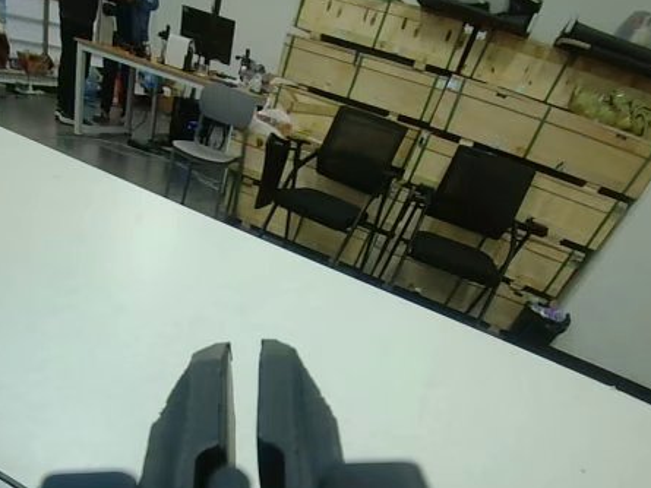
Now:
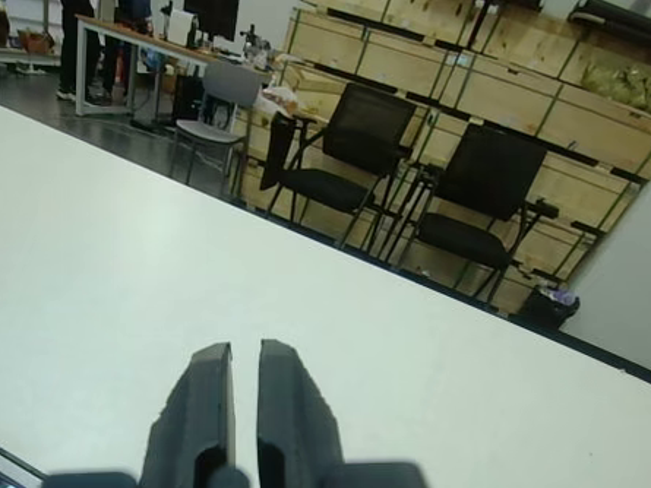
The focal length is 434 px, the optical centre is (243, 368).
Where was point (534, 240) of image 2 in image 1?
[525, 258]
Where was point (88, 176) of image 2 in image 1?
[85, 195]
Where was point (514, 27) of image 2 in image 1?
[502, 52]
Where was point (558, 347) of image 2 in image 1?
[549, 362]
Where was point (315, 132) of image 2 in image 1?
[309, 152]
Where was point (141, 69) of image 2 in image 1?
[138, 91]
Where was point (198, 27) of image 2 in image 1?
[194, 51]
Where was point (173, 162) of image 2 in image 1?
[169, 181]
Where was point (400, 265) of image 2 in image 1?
[392, 282]
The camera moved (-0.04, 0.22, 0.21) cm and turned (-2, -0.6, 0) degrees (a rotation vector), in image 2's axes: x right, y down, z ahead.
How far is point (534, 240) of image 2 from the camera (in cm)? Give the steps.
In image 1: (525, 258)
Lens distortion: small
Corrected for the turn = (525, 258) rotated by (2, 0.6, 0) degrees = (534, 241)
Disparity in y = 241 − 240 = 1 px, too small to triangulate
Estimated depth ≈ 227.1 cm
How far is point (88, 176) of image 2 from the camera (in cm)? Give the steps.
In image 1: (85, 195)
Lens distortion: small
Corrected for the turn = (85, 195) rotated by (2, 0.6, 0) degrees = (88, 178)
Disparity in y = 178 − 176 = 2 px, too small to triangulate
Estimated depth ≈ 61.5 cm
